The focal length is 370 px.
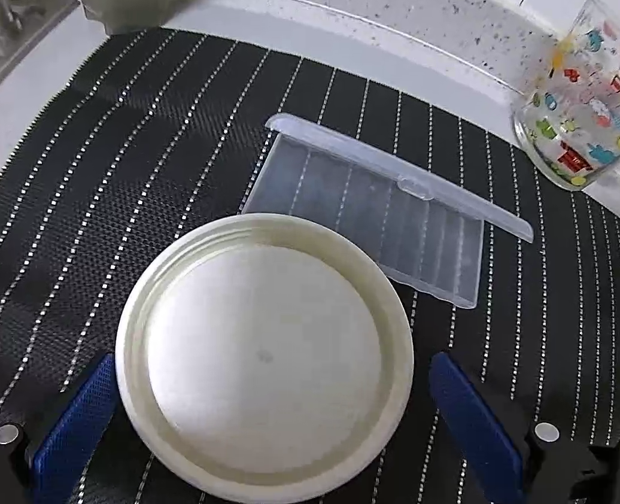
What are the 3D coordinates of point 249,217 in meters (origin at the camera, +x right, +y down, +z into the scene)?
(-0.020, -0.012, 0.124)

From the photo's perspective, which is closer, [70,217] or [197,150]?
[70,217]

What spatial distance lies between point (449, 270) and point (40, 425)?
160mm

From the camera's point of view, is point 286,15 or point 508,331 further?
point 286,15

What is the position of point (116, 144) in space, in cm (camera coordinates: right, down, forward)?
(-8.8, -5.0, 14.6)

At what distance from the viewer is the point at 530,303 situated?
0.16m

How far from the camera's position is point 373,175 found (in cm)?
16.6

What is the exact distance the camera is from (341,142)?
0.12 meters

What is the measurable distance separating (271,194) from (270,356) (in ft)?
0.23

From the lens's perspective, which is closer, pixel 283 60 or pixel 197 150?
pixel 197 150

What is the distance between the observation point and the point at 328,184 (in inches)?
6.27

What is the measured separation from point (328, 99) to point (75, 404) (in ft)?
0.58

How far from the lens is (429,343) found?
14.3cm

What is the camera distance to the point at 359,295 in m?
0.12

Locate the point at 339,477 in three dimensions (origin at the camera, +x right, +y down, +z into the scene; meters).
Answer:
(0.010, 0.069, 0.098)

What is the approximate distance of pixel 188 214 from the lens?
141 millimetres

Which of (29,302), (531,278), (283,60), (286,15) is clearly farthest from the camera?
(286,15)

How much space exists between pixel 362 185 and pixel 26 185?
15.6 centimetres

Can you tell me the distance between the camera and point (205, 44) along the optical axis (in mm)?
183

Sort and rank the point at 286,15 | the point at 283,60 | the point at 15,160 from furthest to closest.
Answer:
the point at 286,15, the point at 283,60, the point at 15,160

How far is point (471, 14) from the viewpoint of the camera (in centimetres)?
19.5

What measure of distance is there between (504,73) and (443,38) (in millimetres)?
54

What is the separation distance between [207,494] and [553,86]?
25.7 centimetres
